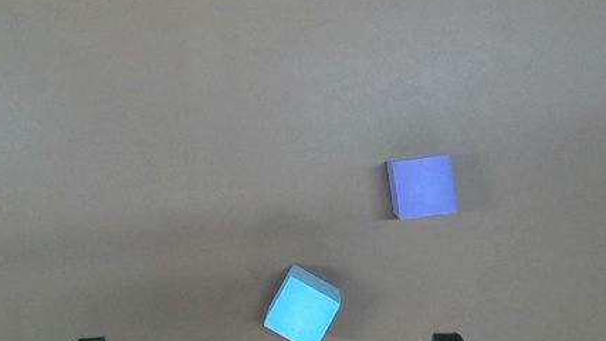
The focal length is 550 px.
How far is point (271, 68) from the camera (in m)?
0.63
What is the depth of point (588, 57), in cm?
61.5
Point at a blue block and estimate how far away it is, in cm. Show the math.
Location: (305, 306)
Opposite edges: (277, 294), (330, 323)
Apparent size = sqrt((330 - 277)**2 + (323 - 294)**2) = 60 px
Physical size ~ 6.1 cm
Depth = focal length * physical size / apparent size = 550 * 6.1 / 60 = 55.9 cm
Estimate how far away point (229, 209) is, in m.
0.63
